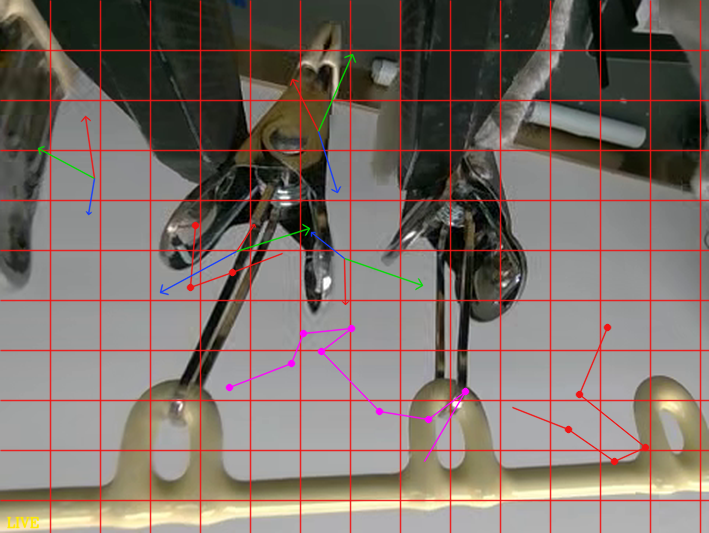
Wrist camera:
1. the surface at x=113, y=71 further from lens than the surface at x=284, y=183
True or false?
false
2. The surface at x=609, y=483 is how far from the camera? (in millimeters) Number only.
108
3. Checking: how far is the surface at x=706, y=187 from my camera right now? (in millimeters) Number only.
206
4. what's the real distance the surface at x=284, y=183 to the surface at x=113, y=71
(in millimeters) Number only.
31
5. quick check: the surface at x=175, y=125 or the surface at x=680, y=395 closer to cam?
surface at x=175, y=125
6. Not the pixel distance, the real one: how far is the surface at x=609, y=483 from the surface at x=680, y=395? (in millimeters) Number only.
29
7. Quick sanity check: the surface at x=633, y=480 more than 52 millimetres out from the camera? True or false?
true
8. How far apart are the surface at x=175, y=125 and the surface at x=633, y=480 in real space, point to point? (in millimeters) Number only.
103
